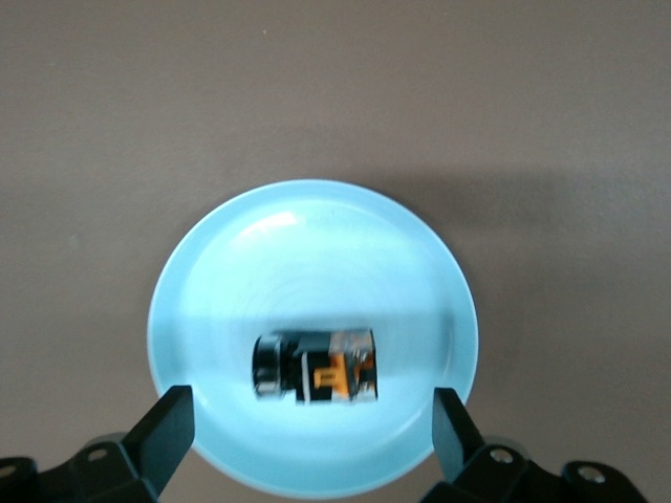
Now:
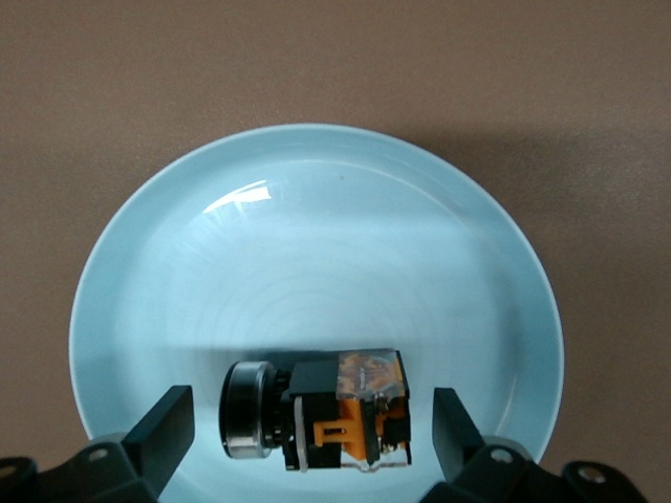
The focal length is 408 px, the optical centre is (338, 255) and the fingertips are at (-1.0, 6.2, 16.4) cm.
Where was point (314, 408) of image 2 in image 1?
[314, 362]
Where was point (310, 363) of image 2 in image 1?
[312, 335]
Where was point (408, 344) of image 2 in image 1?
[377, 322]
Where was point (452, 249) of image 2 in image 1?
[405, 260]
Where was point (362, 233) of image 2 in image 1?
[345, 248]
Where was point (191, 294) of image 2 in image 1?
[229, 290]
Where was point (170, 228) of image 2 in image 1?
[216, 246]
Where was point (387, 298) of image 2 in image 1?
[362, 291]
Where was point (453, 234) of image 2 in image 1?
[406, 250]
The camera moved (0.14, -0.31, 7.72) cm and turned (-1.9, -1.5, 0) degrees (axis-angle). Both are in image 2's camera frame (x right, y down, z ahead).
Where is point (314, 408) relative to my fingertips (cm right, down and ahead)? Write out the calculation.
Match in image 1: (314, 362)
Lens distortion: small
Corrected for the turn = (314, 362) rotated by (1.9, 1.5, 0) degrees = (325, 348)
Parallax in y = 348 - 408 = -60 px
Pixels from centre = 348 - 255 = 93 px
Depth = (focal length · move down - pixels from centre · move ahead) / parallax = (408 · (-0.31) - 93 · 7.72) / (-60) = (-126.48 - 717.96) / (-60) = -844.44 / (-60) = 14.1 cm
Right of the camera = (x - centre x) · depth / focal length = (314 - 338) · 14.1 / 408 = -0.8 cm
Down from the camera = (y - centre y) · depth / focal length = (408 - 255) · 14.1 / 408 = 5.3 cm
From the fingertips = (right, down, depth) - fingertips = (-0.8, 5.3, 14.1) - (-1.0, 6.2, 16.4) = (0.2, -0.9, -2.3) cm
Would the fingertips close on that exact spot? maybe
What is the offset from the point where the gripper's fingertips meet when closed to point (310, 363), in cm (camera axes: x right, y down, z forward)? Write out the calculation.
Match in image 1: (312, 335)
Lens distortion: small
Corrected for the turn = (312, 335) rotated by (1.9, 1.5, 0) degrees = (323, 321)
Parallax in y = 321 - 363 = -42 px
Pixels from centre = 321 - 255 = 66 px
Depth = (focal length · move down - pixels from centre · move ahead) / parallax = (408 · (-0.31) - 66 · 7.72) / (-42) = (-126.48 - 509.52) / (-42) = -636 / (-42) = 15.1 cm
Right of the camera = (x - centre x) · depth / focal length = (310 - 338) · 15.1 / 408 = -1.0 cm
Down from the camera = (y - centre y) · depth / focal length = (363 - 255) · 15.1 / 408 = 4.0 cm
From the fingertips = (right, down, depth) - fingertips = (-1.0, 4.0, 15.1) - (-1.0, 6.2, 16.4) = (0.0, -2.2, -1.3) cm
Would the fingertips close on that exact spot? no
